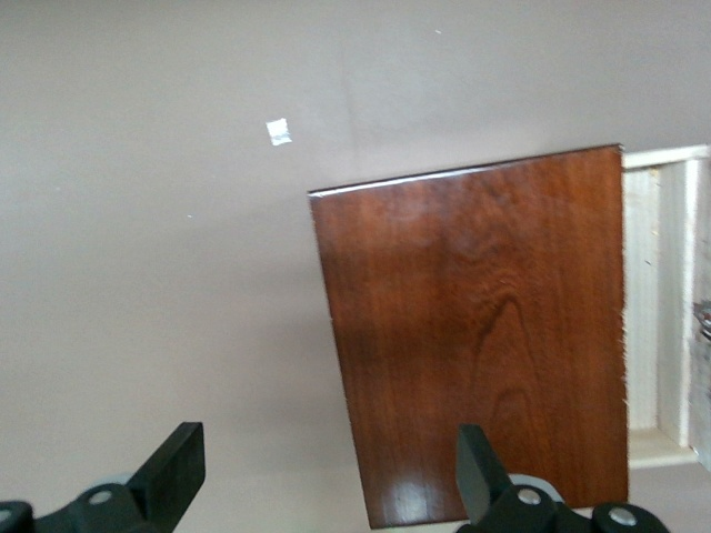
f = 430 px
**Question:** Depth reading at the point at x=146, y=22?
Options: 91.4 cm | 52.3 cm | 29.9 cm
**Answer:** 52.3 cm

**Question:** Checking: how far is the point at x=442, y=213 from my camera right now?
Options: 4.1 cm | 17.3 cm | 8.4 cm | 35.5 cm
**Answer:** 35.5 cm

**Question:** Which of the two, the point at x=533, y=50 or the point at x=540, y=171, is further from the camera?
Options: the point at x=533, y=50 | the point at x=540, y=171
**Answer:** the point at x=533, y=50

